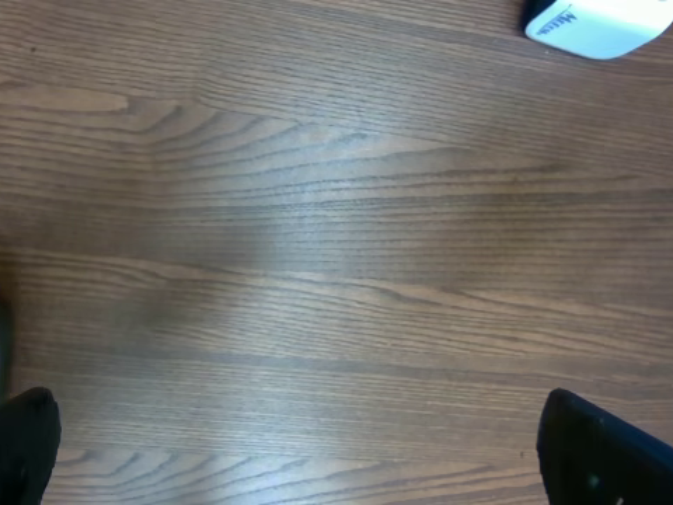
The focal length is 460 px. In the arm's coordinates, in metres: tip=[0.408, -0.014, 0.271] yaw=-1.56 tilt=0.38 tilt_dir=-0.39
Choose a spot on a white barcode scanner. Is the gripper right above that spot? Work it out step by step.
White barcode scanner: pixel (596, 28)
Spot straight below the gripper: (239, 259)
Gap right in the picture ≈ 0.267 m
Gap up in the picture ≈ 0.179 m
Picture right, in the arm's axes = (cos(yaw), sin(yaw)) = (cos(-1.56), sin(-1.56)) = (0.011, -1.000)
Picture up, in the arm's axes = (-sin(yaw), cos(yaw)) = (1.000, 0.011)
Move = gap right * picture right + gap up * picture up = 0.267 * (0.011, -1.000) + 0.179 * (1.000, 0.011) = (0.182, -0.265) m
Goal = tip + move = (0.408, -0.014) + (0.182, -0.265) = (0.590, -0.279) m
Length of the move = sqrt(0.182^2 + (-0.265)^2) = 0.321 m
Lined up (within 0.02 m)? 0.321 >= 0.02, so no
